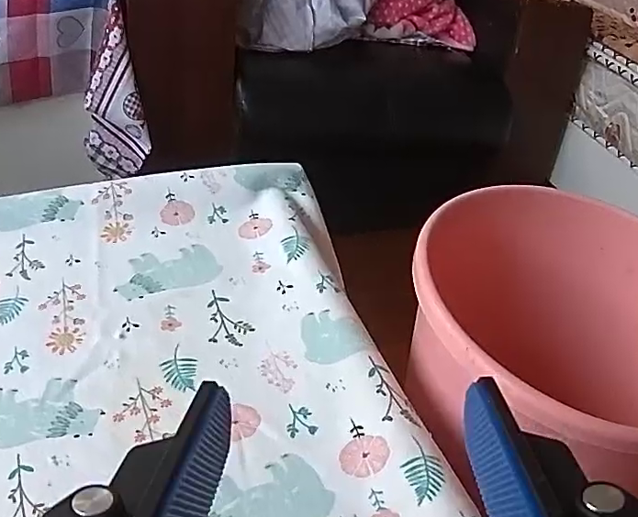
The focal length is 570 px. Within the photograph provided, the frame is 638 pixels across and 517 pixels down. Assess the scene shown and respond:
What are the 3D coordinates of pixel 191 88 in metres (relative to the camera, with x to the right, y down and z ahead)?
(-0.210, -0.276, 0.878)

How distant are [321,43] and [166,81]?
0.989 feet

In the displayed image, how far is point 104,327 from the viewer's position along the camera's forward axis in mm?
288

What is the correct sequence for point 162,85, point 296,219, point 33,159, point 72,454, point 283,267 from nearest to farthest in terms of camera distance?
point 72,454 → point 283,267 → point 296,219 → point 162,85 → point 33,159

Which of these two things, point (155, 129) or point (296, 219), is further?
point (155, 129)

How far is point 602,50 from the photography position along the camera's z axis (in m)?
1.005

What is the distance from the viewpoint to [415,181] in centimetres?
110.9

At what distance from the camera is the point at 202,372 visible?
273mm

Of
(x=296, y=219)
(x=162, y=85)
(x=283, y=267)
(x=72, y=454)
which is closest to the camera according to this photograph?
(x=72, y=454)

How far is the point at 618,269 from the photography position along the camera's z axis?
14.79 inches

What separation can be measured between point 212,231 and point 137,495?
28.7cm

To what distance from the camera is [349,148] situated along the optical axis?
39.93 inches

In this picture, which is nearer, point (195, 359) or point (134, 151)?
point (195, 359)

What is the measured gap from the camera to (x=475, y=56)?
3.716ft

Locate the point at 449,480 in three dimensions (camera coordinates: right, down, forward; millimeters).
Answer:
(55, 95, 225)

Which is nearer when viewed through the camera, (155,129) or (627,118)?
(155,129)

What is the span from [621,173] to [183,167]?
0.850 metres

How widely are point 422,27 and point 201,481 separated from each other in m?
1.164

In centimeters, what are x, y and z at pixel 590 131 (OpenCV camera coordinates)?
(57.6, -27.1, 108.7)

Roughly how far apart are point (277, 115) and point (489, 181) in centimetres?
50.1

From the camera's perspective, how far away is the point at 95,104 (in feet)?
2.787

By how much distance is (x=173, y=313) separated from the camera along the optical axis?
0.303m

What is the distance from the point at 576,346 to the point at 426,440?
0.739ft
